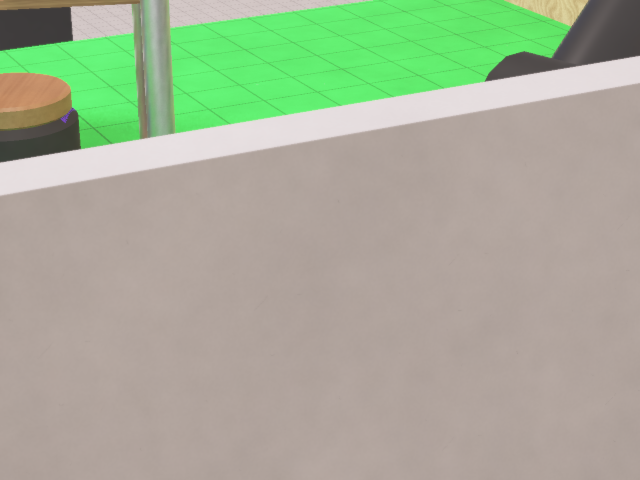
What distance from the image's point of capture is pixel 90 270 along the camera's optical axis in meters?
0.342

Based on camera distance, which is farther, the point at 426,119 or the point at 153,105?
the point at 153,105

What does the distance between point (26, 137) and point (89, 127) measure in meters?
0.297

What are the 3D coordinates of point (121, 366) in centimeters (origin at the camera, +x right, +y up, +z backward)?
(-4.6, -2.9, -35.4)

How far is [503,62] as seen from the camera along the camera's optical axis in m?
0.740

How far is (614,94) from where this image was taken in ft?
1.290

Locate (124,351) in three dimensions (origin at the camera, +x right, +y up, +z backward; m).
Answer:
(-0.045, -0.026, -0.353)

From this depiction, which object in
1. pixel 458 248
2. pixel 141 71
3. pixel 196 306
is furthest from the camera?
pixel 141 71

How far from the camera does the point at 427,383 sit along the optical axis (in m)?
0.398

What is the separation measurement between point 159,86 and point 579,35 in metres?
0.259

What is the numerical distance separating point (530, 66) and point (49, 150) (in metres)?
0.367

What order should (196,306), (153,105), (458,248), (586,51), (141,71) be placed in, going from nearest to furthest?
(196,306)
(458,248)
(586,51)
(153,105)
(141,71)

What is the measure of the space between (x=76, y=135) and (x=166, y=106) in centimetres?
13.0

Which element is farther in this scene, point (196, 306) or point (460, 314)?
point (460, 314)

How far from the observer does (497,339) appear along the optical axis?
40.4cm

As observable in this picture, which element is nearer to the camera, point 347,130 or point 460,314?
point 347,130

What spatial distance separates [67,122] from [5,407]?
0.658 meters

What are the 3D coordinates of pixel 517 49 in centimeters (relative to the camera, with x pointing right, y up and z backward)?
(18.8, 18.2, -146.0)

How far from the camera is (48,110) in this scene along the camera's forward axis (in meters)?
0.970

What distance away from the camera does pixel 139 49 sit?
1.130m

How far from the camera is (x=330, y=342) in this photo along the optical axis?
1.245ft

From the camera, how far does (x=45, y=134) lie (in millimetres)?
969

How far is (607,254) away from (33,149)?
616 mm
